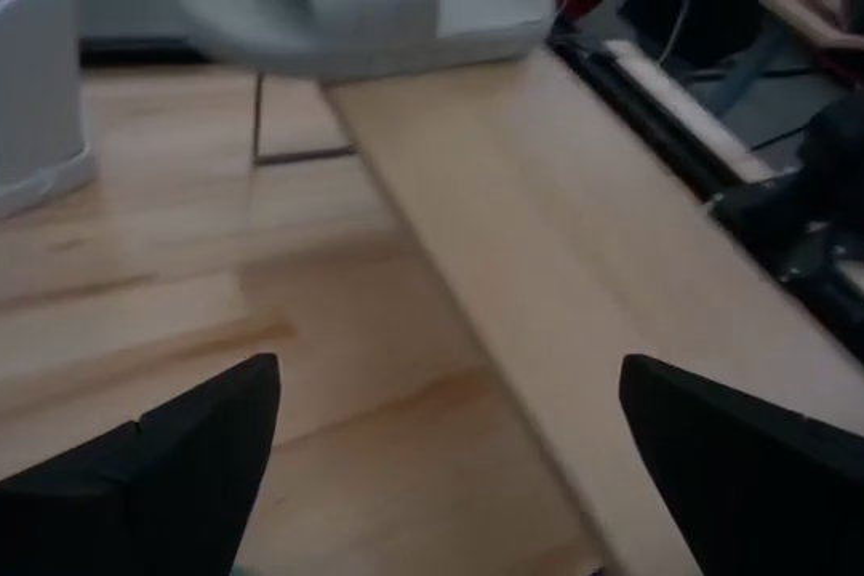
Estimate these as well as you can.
To get the tool pointing straight at the light grey slide @ (330, 40), which way do I go and by how much? No need to be exact. Use a full sentence.
Answer: Lining the jaws up with the light grey slide @ (330, 40) requires a translation of 5 centimetres left and 9 centimetres up.
Along the line the hand is pointing, how far ahead of the fingertips does the light grey slide @ (330, 40) lie? No need to be exact. Use a full sentence.
Answer: The forward offset of the light grey slide @ (330, 40) from the gripper's fingertips along the tool axis is 20 centimetres.
